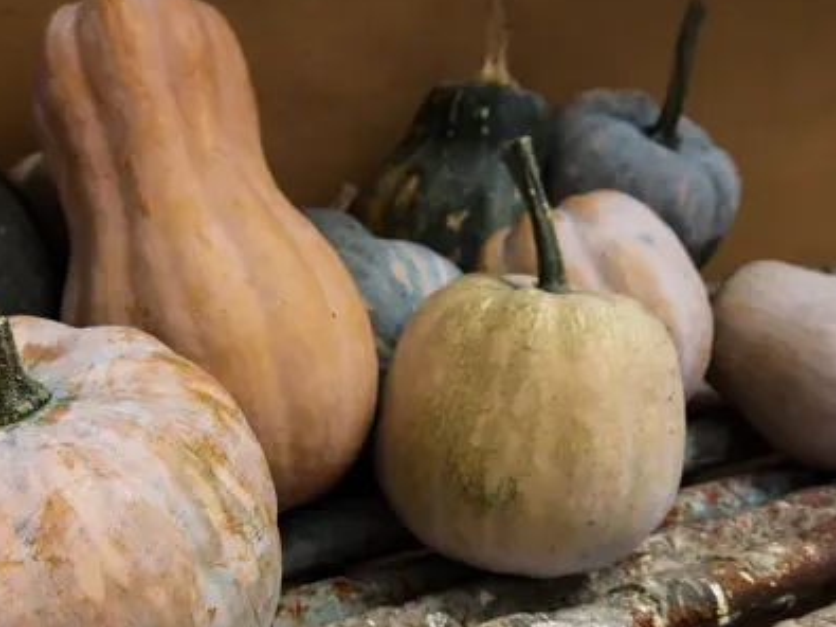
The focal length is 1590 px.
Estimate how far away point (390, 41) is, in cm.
103.5
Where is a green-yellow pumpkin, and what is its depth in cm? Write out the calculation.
Position in the image: (534, 418)
Endpoints: (525, 138), (534, 575)
Span in pixels = sqrt((534 - 525)**2 + (575 - 138)**2) = 437 px
Physical span ~ 19.8 cm
Distance = focal length * physical span / span in pixels = 1590 * 19.8 / 437 = 72.0 cm
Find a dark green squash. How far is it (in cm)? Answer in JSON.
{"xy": [460, 157], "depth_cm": 98.1}
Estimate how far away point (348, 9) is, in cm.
100.6
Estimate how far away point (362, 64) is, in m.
1.03
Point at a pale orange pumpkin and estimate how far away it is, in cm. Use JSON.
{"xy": [22, 560], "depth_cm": 56.5}
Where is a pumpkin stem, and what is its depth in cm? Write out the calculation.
Position in the image: (538, 215)
Endpoints: (517, 138), (559, 293)
Span in pixels = sqrt((559 - 517)**2 + (293 - 138)**2) = 161 px
Physical span ~ 7.5 cm
Distance = focal length * physical span / span in pixels = 1590 * 7.5 / 161 = 74.1 cm
